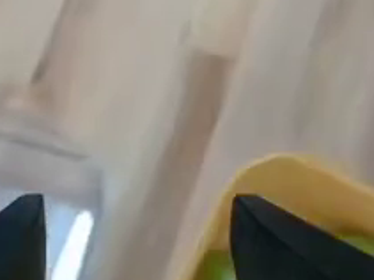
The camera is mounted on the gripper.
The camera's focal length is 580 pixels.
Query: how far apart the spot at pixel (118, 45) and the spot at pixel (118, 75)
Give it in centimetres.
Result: 2.3
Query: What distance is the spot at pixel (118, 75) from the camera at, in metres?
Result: 0.402
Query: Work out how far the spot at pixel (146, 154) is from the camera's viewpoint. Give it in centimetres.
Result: 38.9
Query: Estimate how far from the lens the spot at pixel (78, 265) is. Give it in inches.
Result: 14.5
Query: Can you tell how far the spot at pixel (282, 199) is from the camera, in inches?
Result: 13.9
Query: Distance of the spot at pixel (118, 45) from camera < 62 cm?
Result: yes
